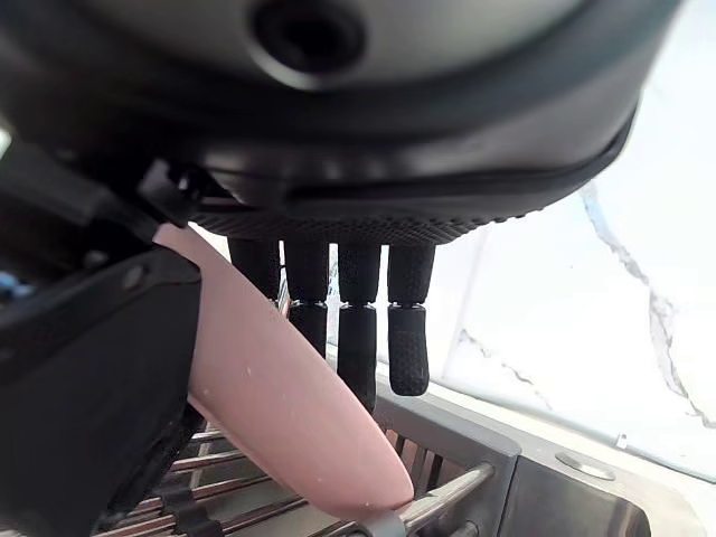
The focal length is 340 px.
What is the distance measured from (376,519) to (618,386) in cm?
27.9

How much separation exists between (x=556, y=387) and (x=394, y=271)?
10.33 inches

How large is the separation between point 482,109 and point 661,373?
32.6 centimetres

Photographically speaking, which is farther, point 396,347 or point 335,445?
point 396,347

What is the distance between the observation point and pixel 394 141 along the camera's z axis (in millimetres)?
53

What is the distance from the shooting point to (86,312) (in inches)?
1.90

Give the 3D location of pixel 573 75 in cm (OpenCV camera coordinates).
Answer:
(2.9, -2.7, 4.4)

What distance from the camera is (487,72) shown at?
0.04 meters

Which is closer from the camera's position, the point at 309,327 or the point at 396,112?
the point at 396,112

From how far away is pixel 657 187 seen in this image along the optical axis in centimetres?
27.9

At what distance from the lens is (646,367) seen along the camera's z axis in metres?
0.27

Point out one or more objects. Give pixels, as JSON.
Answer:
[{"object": "plate", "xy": [286, 397]}]

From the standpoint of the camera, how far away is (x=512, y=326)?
33.9 centimetres

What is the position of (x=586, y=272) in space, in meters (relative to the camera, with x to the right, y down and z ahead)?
(0.209, -0.009, 0.304)

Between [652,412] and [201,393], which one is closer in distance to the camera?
[201,393]

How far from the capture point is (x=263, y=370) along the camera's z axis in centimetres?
7.8

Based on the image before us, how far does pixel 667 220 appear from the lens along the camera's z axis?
27.2 cm

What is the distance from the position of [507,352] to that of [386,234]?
0.991ft
